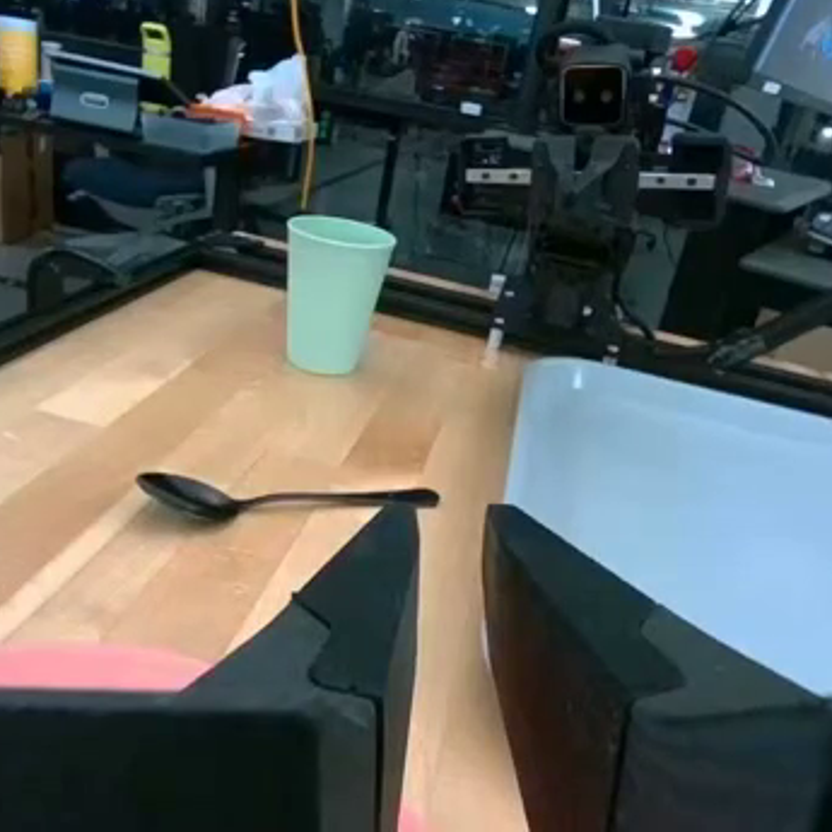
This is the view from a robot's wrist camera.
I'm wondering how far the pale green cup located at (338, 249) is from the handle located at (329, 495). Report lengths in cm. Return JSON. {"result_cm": 20}
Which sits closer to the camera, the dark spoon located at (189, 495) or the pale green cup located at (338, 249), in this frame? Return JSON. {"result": "dark spoon"}
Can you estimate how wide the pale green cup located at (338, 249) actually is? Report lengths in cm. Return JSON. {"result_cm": 7}
